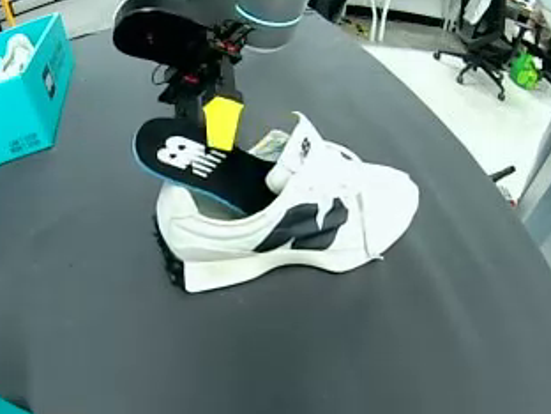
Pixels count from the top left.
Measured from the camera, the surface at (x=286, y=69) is 0.70 m away.
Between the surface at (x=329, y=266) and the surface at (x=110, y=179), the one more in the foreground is the surface at (x=329, y=266).
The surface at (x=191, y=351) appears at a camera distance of 0.31 m.
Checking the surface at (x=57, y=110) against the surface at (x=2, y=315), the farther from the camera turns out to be the surface at (x=57, y=110).
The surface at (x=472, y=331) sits 0.35 m from the camera.
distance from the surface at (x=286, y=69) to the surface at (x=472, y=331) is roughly 0.56 m
